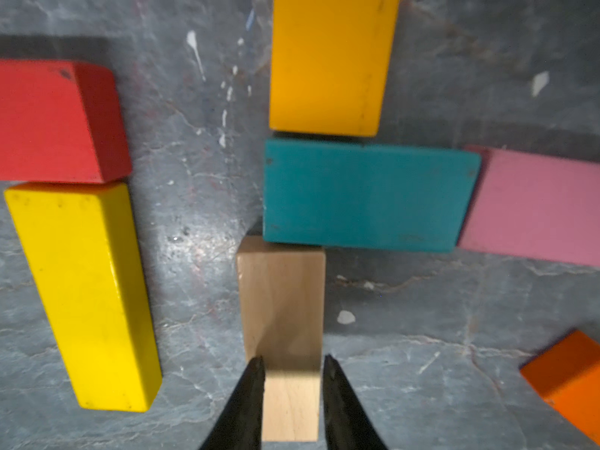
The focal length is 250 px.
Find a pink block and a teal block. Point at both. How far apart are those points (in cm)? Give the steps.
Pink block: pixel (551, 208), depth ≈ 7.5 cm
Teal block: pixel (386, 197), depth ≈ 7.4 cm
Difference in the image plane ≈ 5.0 cm
Depth difference = 7.5 - 7.4 = 0.1 cm
Distance = √(difference in the image plane² + depth difference²) = √(5.0² + 0.1²) = 5.0 cm
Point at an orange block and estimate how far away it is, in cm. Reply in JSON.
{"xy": [576, 375], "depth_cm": 10.1}
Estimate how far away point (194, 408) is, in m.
0.129
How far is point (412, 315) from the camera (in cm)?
10.7
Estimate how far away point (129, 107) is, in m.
0.080
